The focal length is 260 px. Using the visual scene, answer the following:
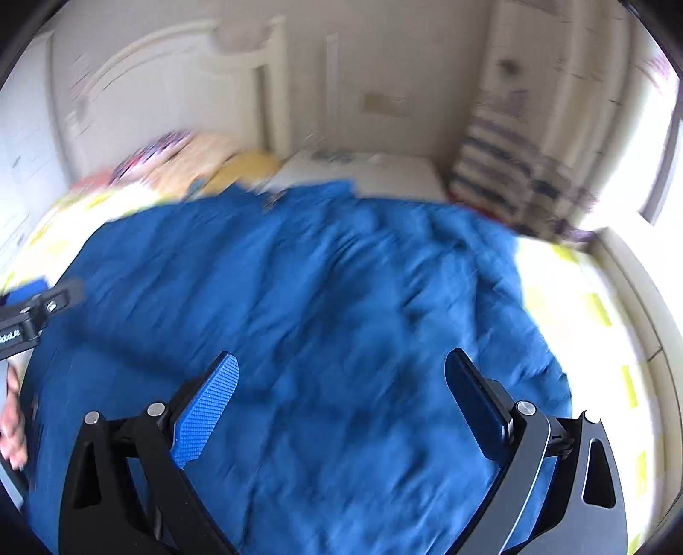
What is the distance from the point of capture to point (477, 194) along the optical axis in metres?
0.648

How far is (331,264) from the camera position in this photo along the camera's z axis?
216 millimetres

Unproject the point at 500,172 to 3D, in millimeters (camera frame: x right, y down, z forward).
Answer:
(428, -301, 575)

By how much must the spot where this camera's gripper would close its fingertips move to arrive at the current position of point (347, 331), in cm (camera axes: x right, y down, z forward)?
(0.1, -0.5, 4.1)

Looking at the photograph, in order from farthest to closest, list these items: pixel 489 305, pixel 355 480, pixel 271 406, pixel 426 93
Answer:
pixel 426 93 → pixel 489 305 → pixel 271 406 → pixel 355 480

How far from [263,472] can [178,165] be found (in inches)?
36.33

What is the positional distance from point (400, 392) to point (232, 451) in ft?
0.339

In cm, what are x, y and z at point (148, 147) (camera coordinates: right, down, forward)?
(-69.4, -48.3, 65.0)

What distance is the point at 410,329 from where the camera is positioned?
6.54 inches

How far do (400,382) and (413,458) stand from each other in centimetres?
4.6

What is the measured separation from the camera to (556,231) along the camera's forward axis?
0.306 metres

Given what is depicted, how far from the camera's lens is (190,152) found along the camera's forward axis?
2.450 ft

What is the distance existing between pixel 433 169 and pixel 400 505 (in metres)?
0.917

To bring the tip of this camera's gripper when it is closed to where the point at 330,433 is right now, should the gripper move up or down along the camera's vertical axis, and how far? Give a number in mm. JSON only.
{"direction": "down", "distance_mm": 44}

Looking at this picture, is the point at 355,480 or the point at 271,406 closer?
the point at 355,480

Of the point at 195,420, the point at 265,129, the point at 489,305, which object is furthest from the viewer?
the point at 265,129

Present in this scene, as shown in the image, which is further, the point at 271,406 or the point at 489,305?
the point at 489,305

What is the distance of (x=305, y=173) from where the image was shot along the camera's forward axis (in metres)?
0.749

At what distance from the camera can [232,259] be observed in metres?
0.224

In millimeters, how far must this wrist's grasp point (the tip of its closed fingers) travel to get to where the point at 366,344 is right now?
35

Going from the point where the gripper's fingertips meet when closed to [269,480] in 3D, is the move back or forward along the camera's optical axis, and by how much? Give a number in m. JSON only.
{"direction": "back", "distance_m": 0.022}

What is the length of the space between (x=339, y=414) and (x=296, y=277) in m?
0.114

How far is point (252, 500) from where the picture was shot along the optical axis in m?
0.098

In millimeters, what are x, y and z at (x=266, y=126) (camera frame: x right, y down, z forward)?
(-298, -608, 858)

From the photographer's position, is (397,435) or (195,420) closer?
(195,420)

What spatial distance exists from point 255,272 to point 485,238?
0.220 metres

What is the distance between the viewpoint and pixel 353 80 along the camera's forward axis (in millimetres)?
738
